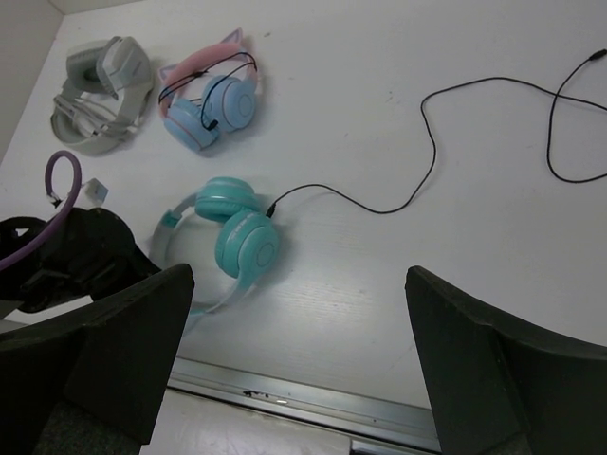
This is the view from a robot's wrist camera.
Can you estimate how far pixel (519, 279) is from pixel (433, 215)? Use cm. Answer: About 11.9cm, straight-line.
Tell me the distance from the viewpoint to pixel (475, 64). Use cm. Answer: About 51.2cm from the camera.
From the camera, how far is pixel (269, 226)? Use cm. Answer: 47.2cm, roughly.
